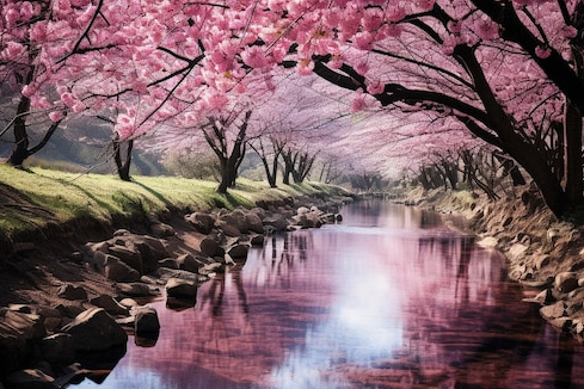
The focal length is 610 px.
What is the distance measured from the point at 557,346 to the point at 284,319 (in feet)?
13.1

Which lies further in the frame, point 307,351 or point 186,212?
point 186,212

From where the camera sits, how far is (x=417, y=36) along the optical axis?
12837 millimetres

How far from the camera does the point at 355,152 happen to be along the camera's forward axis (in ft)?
117

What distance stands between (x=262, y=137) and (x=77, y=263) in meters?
27.7

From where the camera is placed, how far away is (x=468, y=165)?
28705mm

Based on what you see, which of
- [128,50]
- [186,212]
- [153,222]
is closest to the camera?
[128,50]

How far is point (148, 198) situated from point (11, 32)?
8196mm

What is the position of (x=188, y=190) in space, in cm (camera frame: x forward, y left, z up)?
(2384, 402, 16)

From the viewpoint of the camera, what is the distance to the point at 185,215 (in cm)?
1933

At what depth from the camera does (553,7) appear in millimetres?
12963

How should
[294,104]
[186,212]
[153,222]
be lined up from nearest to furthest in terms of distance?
1. [153,222]
2. [186,212]
3. [294,104]

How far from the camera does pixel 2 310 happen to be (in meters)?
6.96

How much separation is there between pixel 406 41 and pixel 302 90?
1899cm

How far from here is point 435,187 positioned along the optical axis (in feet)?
176

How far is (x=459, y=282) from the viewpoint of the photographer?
519 inches

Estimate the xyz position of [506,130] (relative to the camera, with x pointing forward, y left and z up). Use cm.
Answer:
(1122, -397, 118)

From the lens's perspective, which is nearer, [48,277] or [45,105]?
[48,277]

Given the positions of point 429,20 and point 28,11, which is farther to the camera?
point 429,20

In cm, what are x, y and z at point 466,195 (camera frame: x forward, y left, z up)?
(3832, -1101, -4)

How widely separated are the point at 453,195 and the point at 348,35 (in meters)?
38.2

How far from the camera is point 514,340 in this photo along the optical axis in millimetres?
8406

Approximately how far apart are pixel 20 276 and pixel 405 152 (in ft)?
83.3
